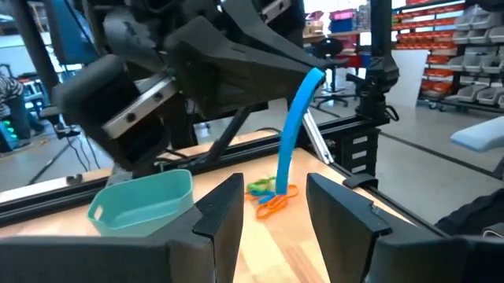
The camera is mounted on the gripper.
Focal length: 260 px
My fingers need to get to the teal basket at column 140, row 203. Left or right, up or down, forward or back, by how much each?
213 millimetres left, 199 millimetres down and 290 millimetres forward
